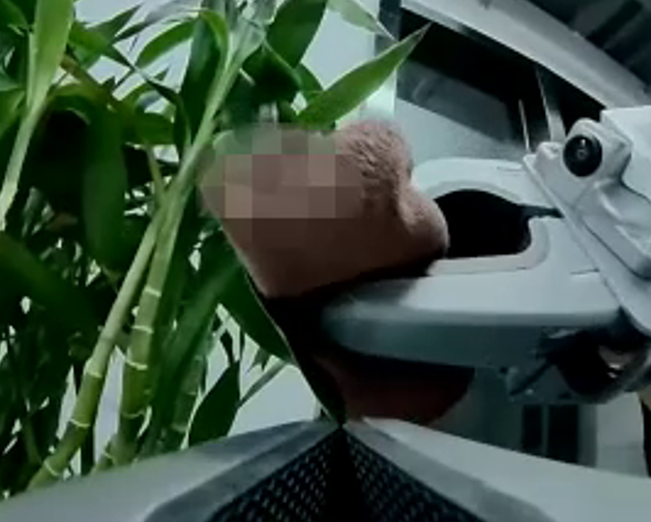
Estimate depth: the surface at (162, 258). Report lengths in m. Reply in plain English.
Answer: That's 0.234 m.
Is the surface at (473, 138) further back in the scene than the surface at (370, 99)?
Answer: Yes.
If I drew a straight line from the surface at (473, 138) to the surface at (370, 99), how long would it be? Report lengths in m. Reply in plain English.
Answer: Somewhere around 0.457 m.
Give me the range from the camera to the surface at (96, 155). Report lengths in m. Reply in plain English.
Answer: It's 0.225 m away.
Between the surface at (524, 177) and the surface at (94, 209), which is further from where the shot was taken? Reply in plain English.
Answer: Farther: the surface at (94, 209)
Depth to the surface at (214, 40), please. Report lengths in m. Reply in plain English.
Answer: It's about 0.247 m away.
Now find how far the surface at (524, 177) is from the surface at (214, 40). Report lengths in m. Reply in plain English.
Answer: It comes to 0.237 m.
